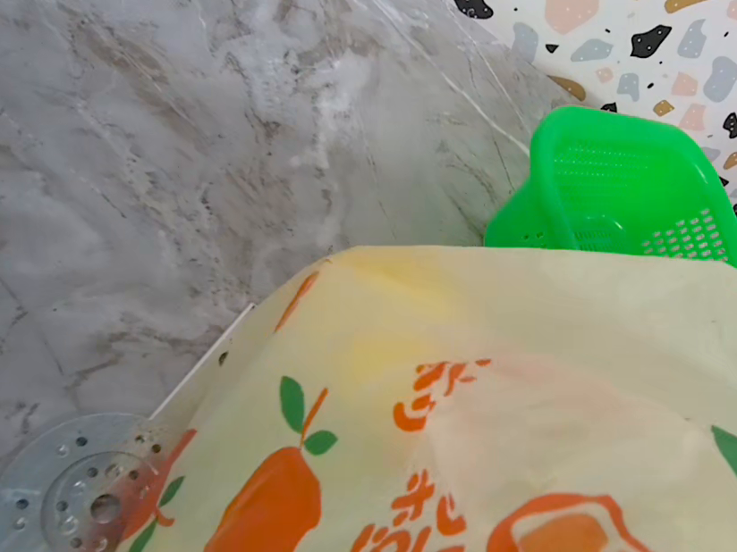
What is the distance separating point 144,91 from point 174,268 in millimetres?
86

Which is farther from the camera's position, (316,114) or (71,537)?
(316,114)

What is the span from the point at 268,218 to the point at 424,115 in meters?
0.152

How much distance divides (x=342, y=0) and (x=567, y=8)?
0.706ft

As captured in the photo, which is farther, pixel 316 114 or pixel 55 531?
pixel 316 114

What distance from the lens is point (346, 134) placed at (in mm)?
395

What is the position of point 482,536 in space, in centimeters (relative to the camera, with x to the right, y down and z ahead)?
(2.2, 4.8, 11.5)

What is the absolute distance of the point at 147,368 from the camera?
292 millimetres

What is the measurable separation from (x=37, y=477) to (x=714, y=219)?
47.2cm

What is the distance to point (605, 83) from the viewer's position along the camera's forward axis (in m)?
0.588

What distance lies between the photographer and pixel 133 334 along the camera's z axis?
11.62 inches

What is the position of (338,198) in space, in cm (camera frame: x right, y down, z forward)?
(-1.4, -4.2, 37.5)

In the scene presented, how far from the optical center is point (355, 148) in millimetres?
395

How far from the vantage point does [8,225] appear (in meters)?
0.288

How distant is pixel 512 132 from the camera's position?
494 mm

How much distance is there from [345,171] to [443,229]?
74 millimetres

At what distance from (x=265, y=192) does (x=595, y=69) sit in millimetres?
388

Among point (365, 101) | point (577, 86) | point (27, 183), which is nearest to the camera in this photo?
point (27, 183)

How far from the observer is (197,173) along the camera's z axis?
336mm

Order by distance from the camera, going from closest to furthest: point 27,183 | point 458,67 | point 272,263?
point 27,183 < point 272,263 < point 458,67

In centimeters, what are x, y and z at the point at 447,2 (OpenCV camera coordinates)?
(7.1, -22.3, 53.2)

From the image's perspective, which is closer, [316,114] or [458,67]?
[316,114]

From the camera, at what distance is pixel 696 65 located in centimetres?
54.9
